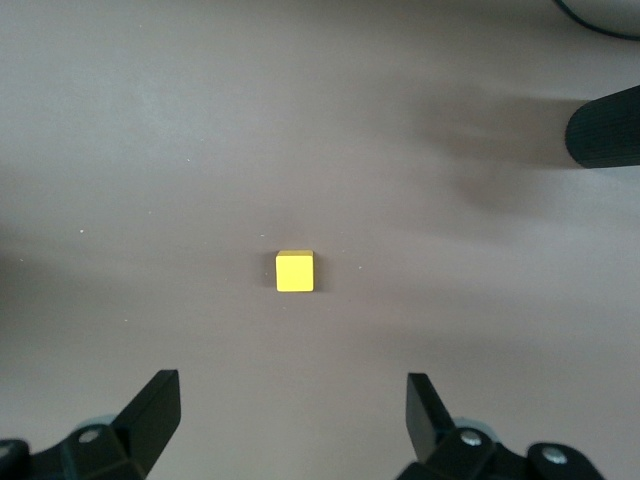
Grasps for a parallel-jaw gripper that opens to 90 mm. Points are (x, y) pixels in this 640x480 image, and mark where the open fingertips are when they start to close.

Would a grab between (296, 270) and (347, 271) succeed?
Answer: No

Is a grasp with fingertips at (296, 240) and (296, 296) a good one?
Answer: Yes

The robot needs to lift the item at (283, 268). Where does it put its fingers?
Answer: [[272, 269], [320, 268]]

